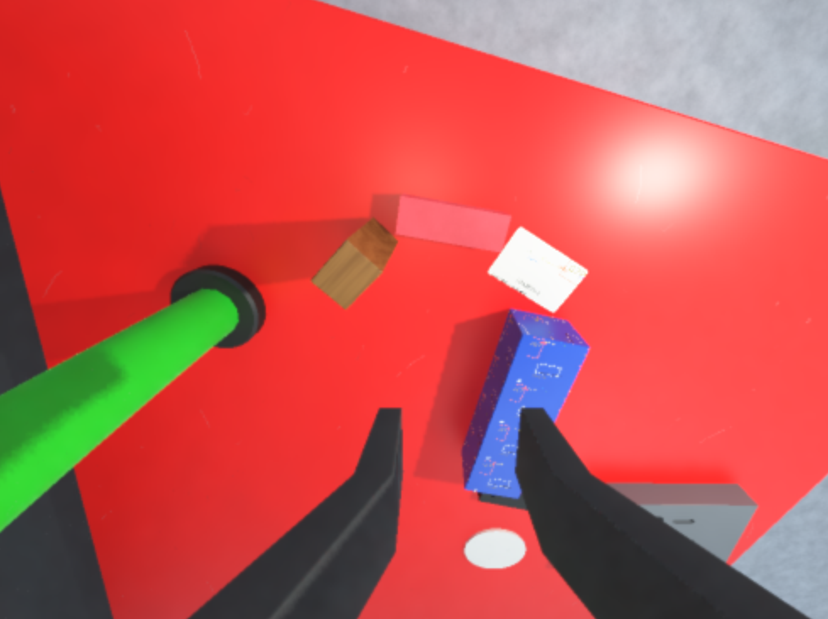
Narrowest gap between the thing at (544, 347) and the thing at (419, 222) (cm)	6.9
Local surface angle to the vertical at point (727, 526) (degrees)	90
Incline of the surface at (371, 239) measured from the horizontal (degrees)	90
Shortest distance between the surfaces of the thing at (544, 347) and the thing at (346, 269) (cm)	13.6
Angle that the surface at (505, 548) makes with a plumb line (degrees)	90
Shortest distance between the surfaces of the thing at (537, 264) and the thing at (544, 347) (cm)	0.6
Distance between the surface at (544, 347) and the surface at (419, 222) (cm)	16.1
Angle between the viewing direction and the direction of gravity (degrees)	24
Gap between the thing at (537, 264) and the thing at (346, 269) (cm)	9.5
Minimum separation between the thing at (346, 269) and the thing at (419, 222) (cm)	0.8
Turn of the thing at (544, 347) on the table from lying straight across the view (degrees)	79
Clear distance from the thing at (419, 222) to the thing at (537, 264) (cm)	0.7
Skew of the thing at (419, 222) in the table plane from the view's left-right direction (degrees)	9
